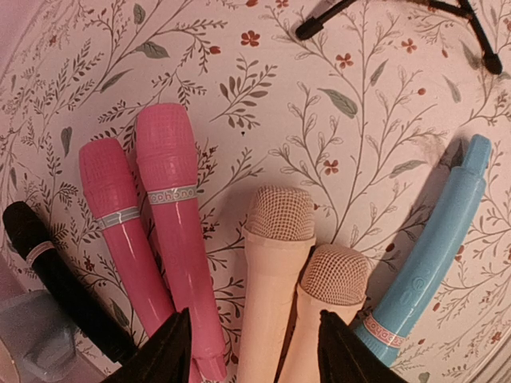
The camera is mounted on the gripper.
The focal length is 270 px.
How long is a straight line from the fingertips to the black microphone at [29, 235]? (in millimeters) Leave out the unit.
258

